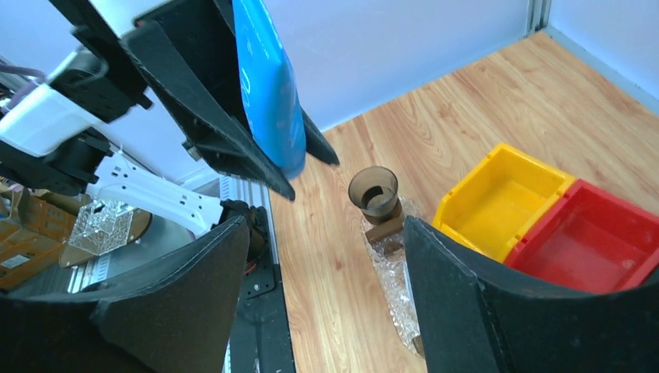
Tell me how far into the scene the brown cup at (374, 191) sits, measured from the camera. 59.7 centimetres
Tell me how far into the scene the spot at (252, 94) sits, measured from the camera. 13.8 centimetres
Tell me how far into the scene the blue toothpaste at (268, 85) sits, measured from the camera. 12.7 centimetres
Tell me how far into the scene the spot at (257, 335) sits, measured from the camera. 59.2 centimetres
Tell me how far into the scene the spot at (29, 237) sits, measured from the camera. 216.1 centimetres
